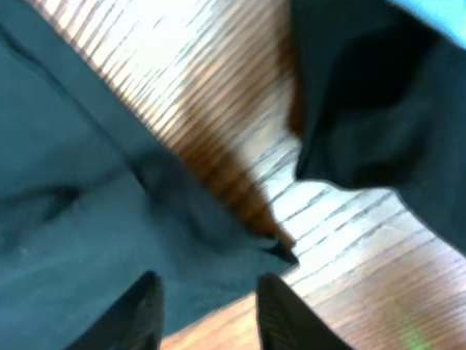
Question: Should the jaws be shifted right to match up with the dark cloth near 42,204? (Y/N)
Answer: N

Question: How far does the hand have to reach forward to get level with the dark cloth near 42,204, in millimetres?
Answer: 58

